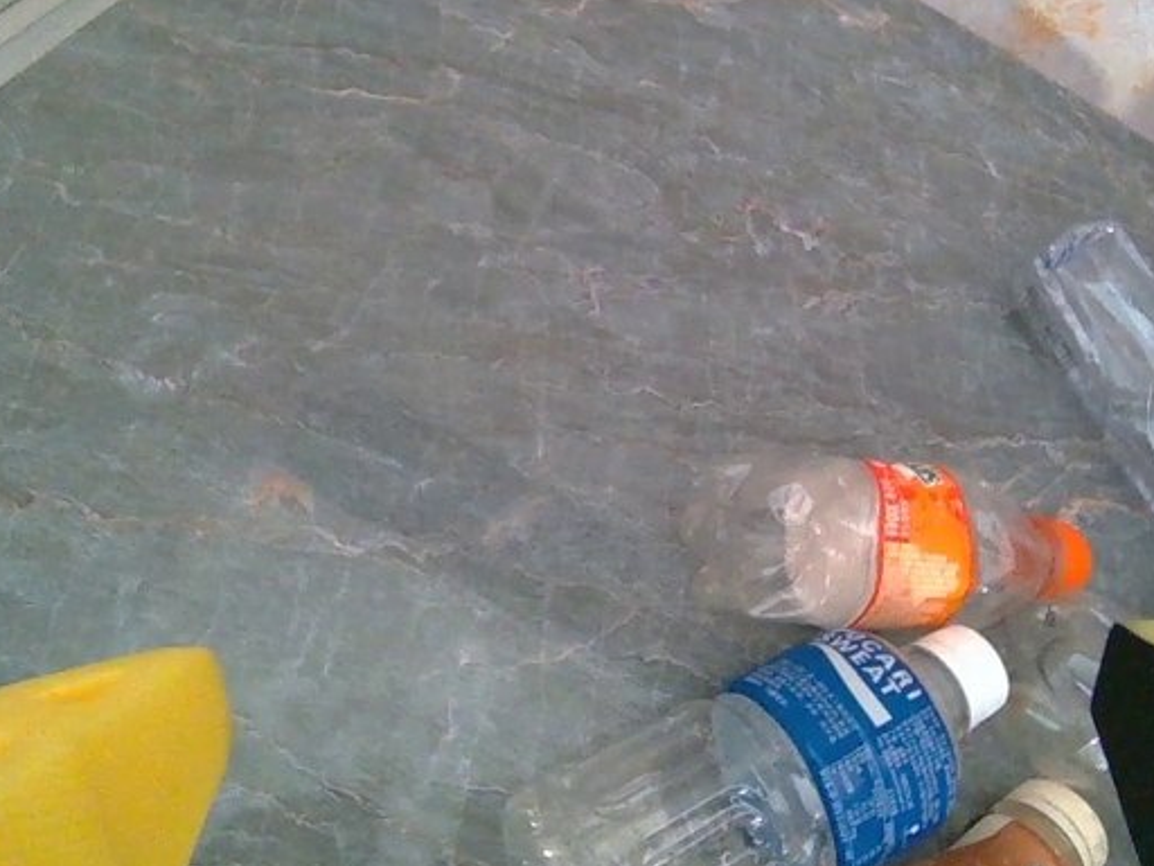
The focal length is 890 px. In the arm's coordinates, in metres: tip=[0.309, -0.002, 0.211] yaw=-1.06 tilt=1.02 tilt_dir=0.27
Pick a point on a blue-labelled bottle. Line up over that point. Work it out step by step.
Blue-labelled bottle: at (817, 770)
Spot straight below the gripper: (429, 785)
Offset right in the picture ≈ 0.094 m
Offset up in the picture ≈ 0.001 m
Picture right, in the arm's axes = (cos(yaw), sin(yaw)) = (cos(-1.06), sin(-1.06)) = (0.489, -0.872)
Picture up, in the arm's axes = (-sin(yaw), cos(yaw)) = (0.872, 0.489)
Move = offset right · picture right + offset up · picture up = 0.094 · (0.489, -0.872) + 0.001 · (0.872, 0.489) = (0.047, -0.081) m
Goal = tip + move = (0.309, -0.002) + (0.047, -0.081) = (0.356, -0.083) m
Length of the move = √(0.047² + (-0.081)²) = 0.094 m
Lined up before the move (within 0.02 m)? 0.094 ≥ 0.02, so no
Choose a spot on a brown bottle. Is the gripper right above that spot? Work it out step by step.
Brown bottle: at (1042, 835)
Spot straight below the gripper: (429, 785)
Offset right in the picture ≈ 0.191 m
Offset up in the picture ≈ -0.014 m
Picture right, in the arm's axes = (cos(yaw), sin(yaw)) = (cos(-1.06), sin(-1.06)) = (0.489, -0.872)
Picture up, in the arm's axes = (-sin(yaw), cos(yaw)) = (0.872, 0.489)
Move = offset right · picture right + offset up · picture up = 0.191 · (0.489, -0.872) + (-0.014) · (0.872, 0.489) = (0.081, -0.173) m
Goal = tip + move = (0.309, -0.002) + (0.081, -0.173) = (0.390, -0.175) m
Length of the move = √(0.081² + (-0.173)²) = 0.191 m
Lined up (within 0.02 m)? 0.191 ≥ 0.02, so no
